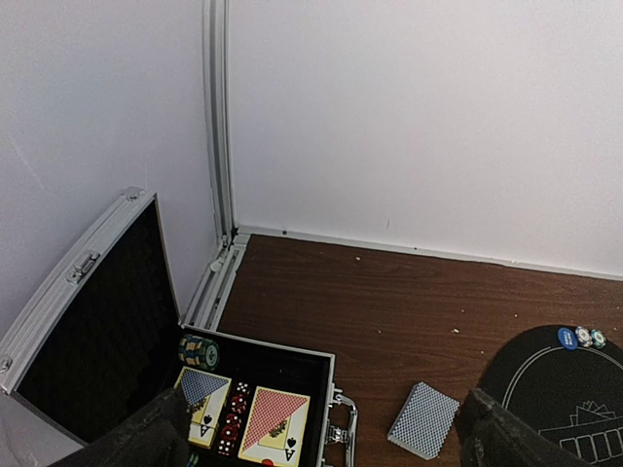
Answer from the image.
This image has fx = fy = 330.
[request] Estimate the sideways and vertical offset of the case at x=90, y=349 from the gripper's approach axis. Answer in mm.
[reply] left: 189 millimeters, then down: 79 millimeters
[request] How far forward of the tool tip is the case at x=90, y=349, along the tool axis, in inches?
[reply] approximately 3.6 inches
